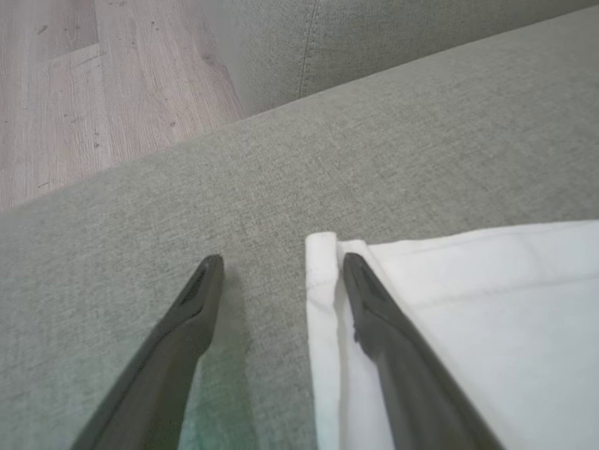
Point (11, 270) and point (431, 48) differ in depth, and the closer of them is point (11, 270).
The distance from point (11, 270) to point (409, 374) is 15.0cm.
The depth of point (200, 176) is 13.0cm.
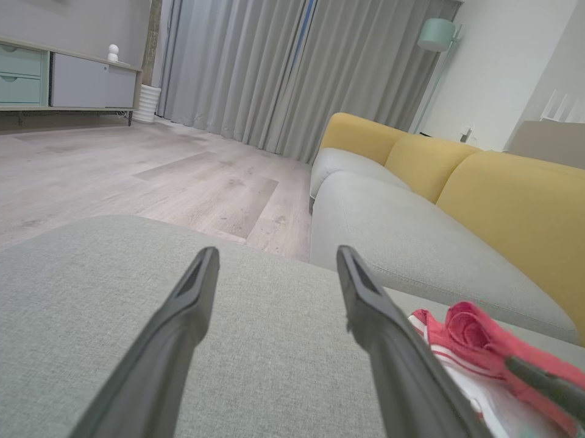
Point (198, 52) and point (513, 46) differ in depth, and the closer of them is point (513, 46).
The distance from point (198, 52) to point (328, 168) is 259.2cm.
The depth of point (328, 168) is 181.9cm.
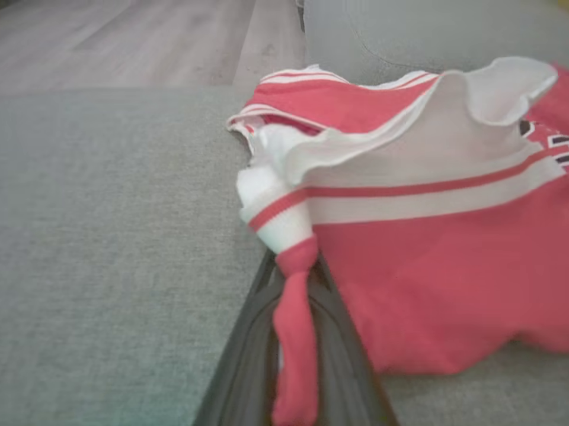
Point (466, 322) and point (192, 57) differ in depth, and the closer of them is point (466, 322).
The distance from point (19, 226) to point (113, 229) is 4.5cm.
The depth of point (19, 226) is 12.8cm.
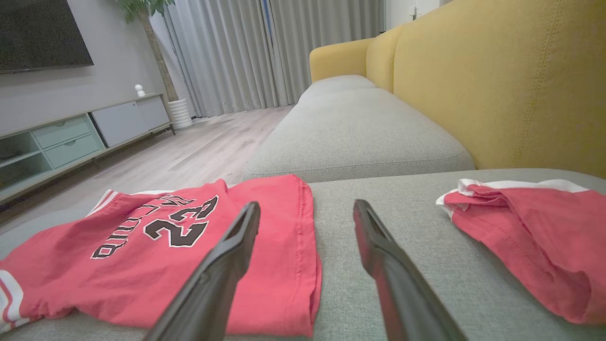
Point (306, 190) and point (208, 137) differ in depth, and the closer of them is point (306, 190).
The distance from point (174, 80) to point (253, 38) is 127.1cm.
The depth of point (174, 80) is 330.1cm.
